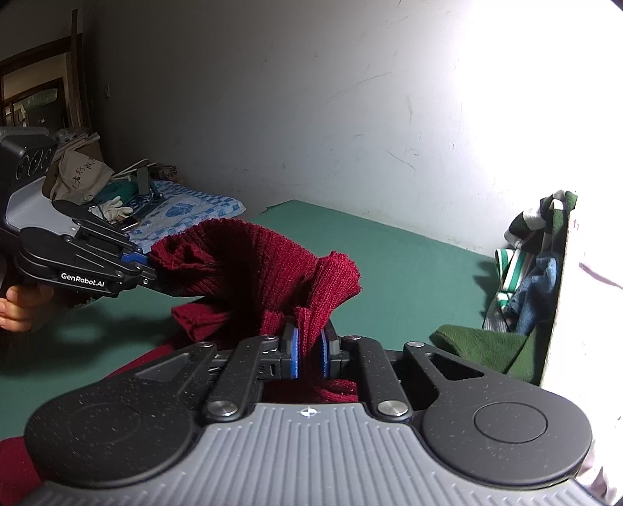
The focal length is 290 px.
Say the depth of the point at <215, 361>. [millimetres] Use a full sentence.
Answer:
Seen from the camera, the point at <215, 361> lies at a depth of 84 mm.
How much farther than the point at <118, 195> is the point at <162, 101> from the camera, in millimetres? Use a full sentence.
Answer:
Depth-wise, the point at <162, 101> exceeds the point at <118, 195> by 201 mm.
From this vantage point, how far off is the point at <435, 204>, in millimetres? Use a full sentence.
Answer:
Measured from the camera, the point at <435, 204> is 469 mm away.
